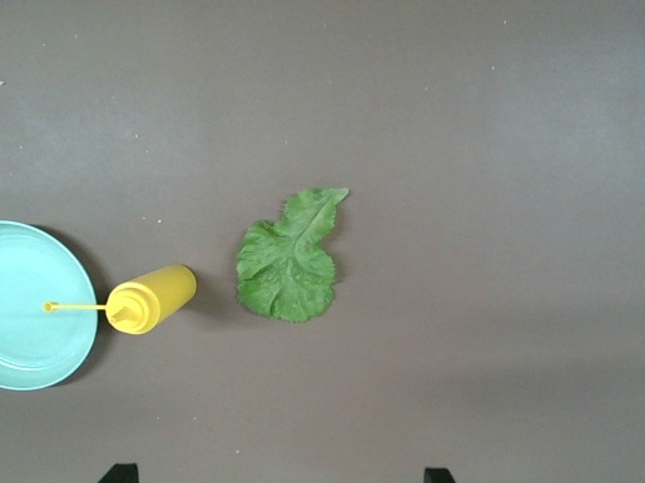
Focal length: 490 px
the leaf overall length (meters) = 0.15
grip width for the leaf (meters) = 0.10
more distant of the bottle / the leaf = leaf
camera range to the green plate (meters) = 0.57
